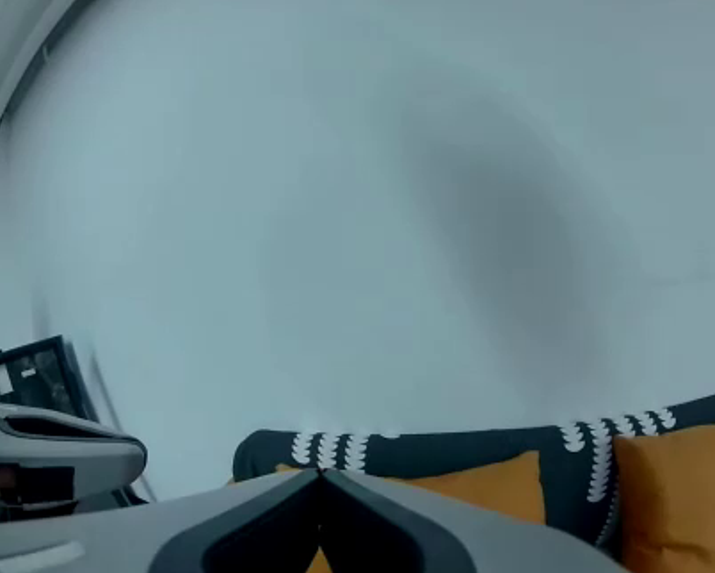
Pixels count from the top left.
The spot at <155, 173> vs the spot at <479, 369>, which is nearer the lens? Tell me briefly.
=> That would be the spot at <479, 369>.
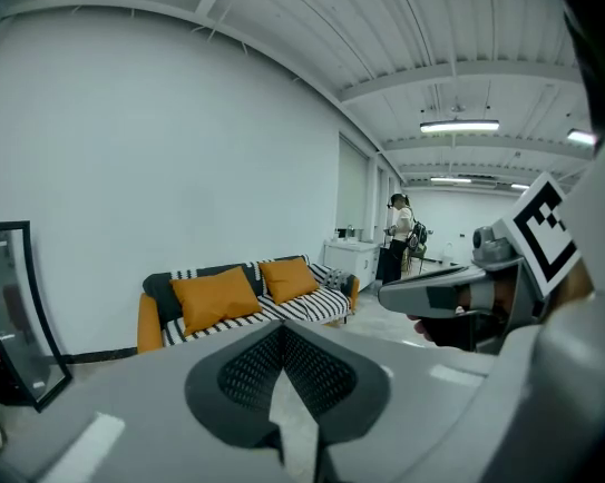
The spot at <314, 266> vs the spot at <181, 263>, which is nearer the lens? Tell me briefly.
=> That would be the spot at <181, 263>.
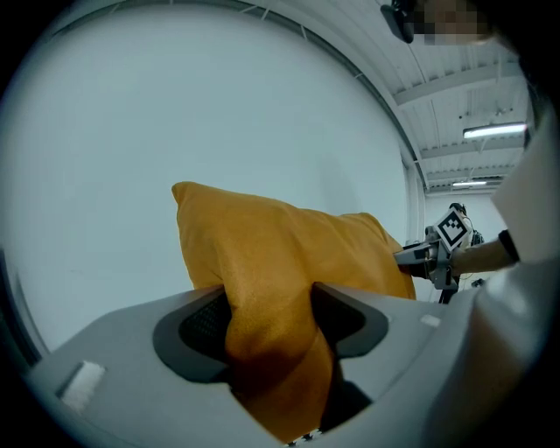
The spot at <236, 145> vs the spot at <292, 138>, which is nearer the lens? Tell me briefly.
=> That would be the spot at <236, 145>.
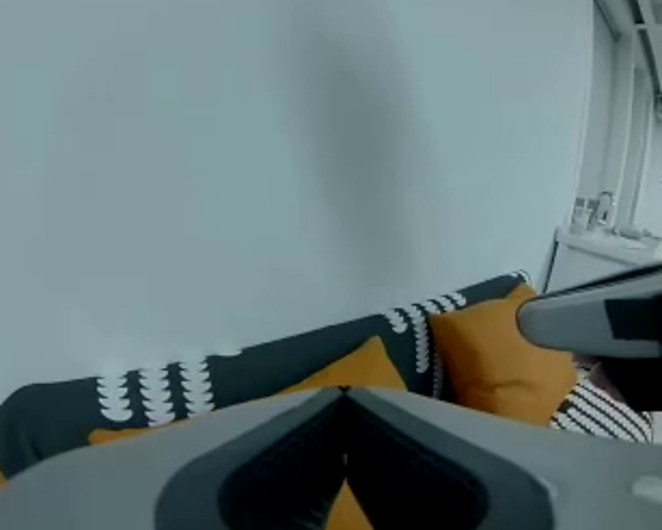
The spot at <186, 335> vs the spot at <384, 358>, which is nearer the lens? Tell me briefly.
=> That would be the spot at <186, 335>.
